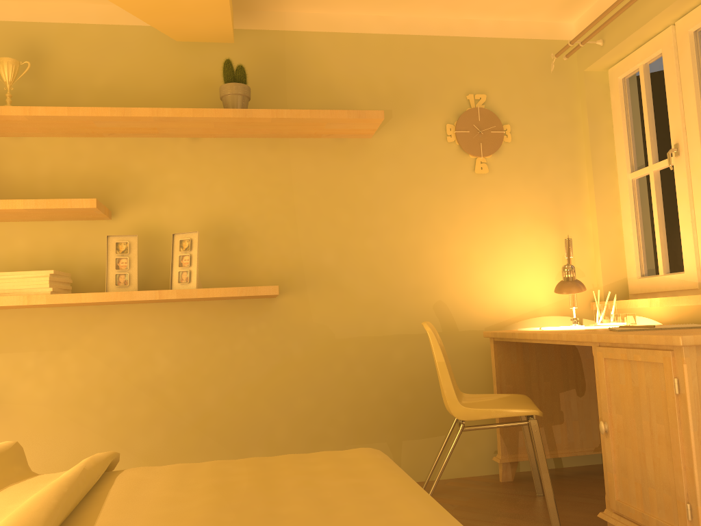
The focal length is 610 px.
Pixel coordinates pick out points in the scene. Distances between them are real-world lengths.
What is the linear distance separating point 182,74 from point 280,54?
499 millimetres

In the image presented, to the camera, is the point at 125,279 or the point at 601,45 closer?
the point at 125,279

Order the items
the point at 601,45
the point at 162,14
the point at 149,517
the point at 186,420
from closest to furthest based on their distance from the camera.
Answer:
the point at 149,517, the point at 162,14, the point at 186,420, the point at 601,45

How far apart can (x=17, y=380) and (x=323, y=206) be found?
162 cm

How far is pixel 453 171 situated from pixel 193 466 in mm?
2071

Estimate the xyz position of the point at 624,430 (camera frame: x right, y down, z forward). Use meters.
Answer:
(0.88, 0.53, 1.94)

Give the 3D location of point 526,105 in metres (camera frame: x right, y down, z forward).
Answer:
(0.95, -0.86, 3.30)

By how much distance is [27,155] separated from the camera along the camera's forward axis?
283 cm

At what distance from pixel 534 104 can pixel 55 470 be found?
3.00 meters

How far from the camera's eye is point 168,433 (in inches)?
111

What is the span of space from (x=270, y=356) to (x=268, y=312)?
0.69 ft

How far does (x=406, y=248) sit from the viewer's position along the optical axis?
3101 mm

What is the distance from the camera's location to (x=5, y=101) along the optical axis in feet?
9.32

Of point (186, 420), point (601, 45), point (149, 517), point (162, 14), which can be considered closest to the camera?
point (149, 517)

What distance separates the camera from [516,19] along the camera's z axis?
131 inches

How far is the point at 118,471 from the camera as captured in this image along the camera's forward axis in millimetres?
1677

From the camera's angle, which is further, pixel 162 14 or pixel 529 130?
pixel 529 130

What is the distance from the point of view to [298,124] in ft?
9.39

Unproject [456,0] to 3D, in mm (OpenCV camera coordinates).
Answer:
(542, -1337, 3092)

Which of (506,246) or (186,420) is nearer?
(186,420)

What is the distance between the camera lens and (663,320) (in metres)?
2.75

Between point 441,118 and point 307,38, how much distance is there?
814mm

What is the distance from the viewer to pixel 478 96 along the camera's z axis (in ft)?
10.7
